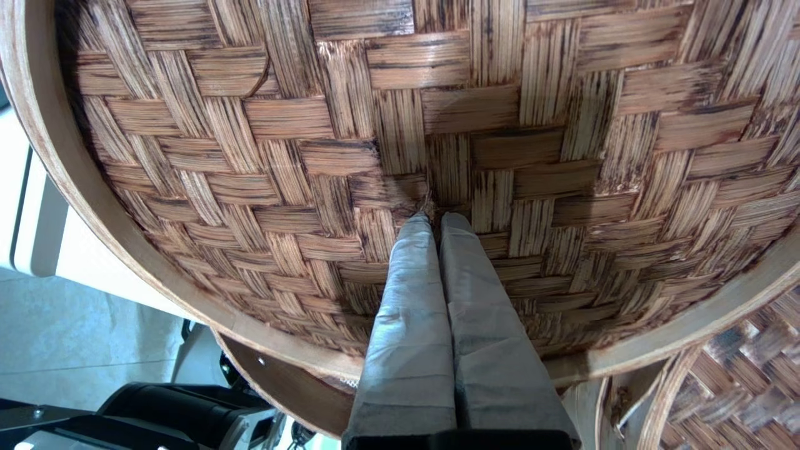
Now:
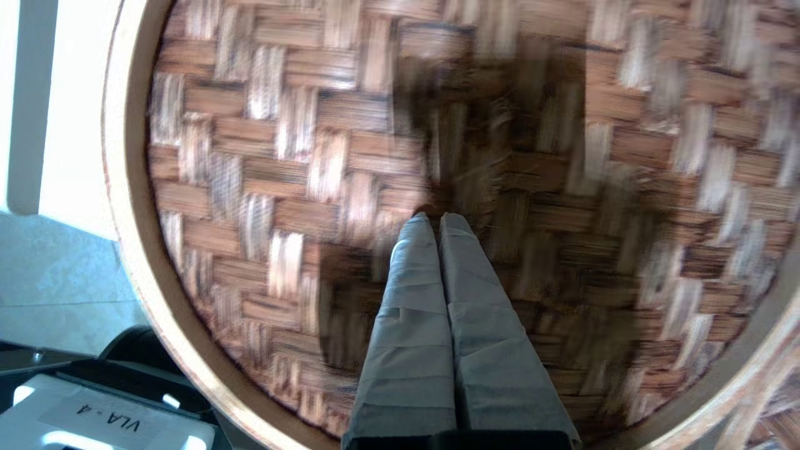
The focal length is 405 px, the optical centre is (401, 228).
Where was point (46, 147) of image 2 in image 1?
[68, 217]
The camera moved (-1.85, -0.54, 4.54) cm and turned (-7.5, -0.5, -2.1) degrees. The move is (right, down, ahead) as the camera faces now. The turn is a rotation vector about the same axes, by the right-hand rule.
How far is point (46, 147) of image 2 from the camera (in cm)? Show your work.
In image 1: (68, 217)
Lens distortion: small
With the camera's turn undone = (68, 217) rotated by (7.5, 0.5, 2.1) degrees = (71, 151)
Disparity in x = 71 - 46 = 25 px
Pixels from centre = 71 - 401 = -330 px
Depth = (focal length × move right - pixels from centre × move ahead) / disparity = (405 × (-1.85) - (-330) × 4.54) / 25 = (-749.25 - (-1498.2)) / 25 = 748.95 / 25 = 30.0 cm
